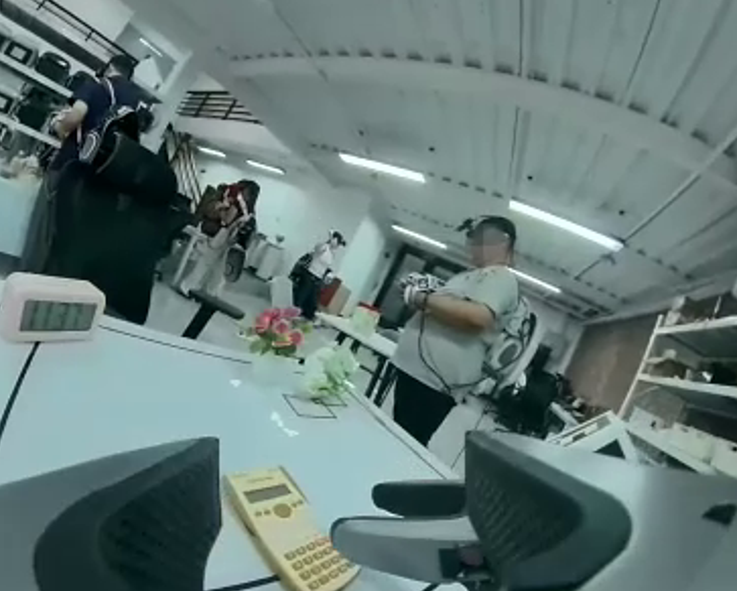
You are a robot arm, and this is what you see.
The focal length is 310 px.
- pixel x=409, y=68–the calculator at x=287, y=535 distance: 2.94 metres
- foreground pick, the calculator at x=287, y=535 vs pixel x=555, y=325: the calculator at x=287, y=535
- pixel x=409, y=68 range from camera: 2.22 metres
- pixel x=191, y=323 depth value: 1.10 metres
